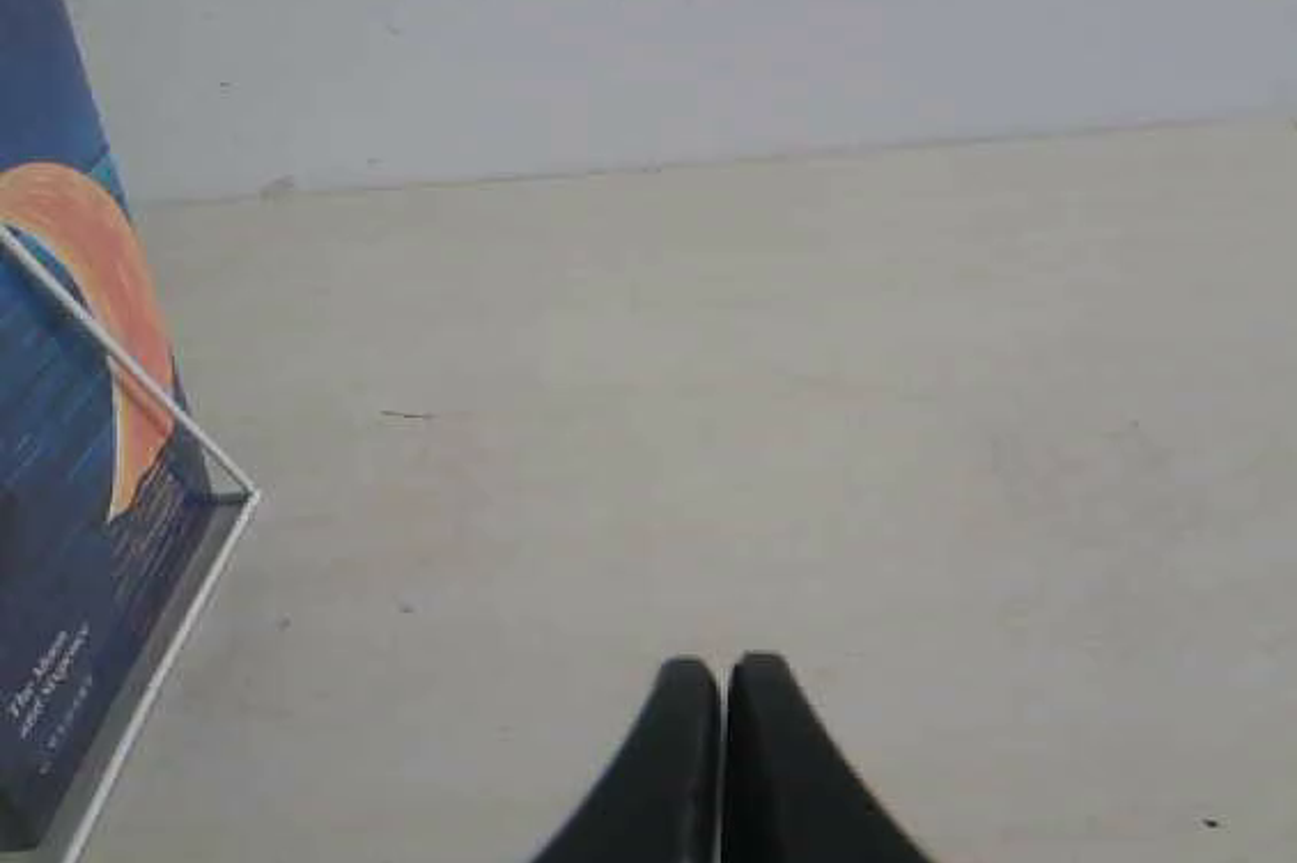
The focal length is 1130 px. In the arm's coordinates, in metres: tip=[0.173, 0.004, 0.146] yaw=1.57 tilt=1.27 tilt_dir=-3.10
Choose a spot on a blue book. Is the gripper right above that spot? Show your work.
Blue book: pixel (70, 533)
Where the gripper would land: below the picture
Offset right in the picture ~ -0.198 m
Offset up in the picture ~ 0.166 m
Picture right, in the arm's axes = (cos(yaw), sin(yaw)) = (cos(1.57), sin(1.57)) = (0.001, 1.000)
Picture up, in the arm's axes = (-sin(yaw), cos(yaw)) = (-1.000, 0.001)
Move = offset right * picture right + offset up * picture up = -0.198 * (0.001, 1.000) + 0.166 * (-1.000, 0.001) = (-0.166, -0.198) m
New position = tip + move = (0.173, 0.004) + (-0.166, -0.198) = (0.007, -0.194) m
Distance to move = sqrt((-0.166)**2 + (-0.198)**2) = 0.258 m
Lined up (within 0.02 m)? 0.258 >= 0.02, so no
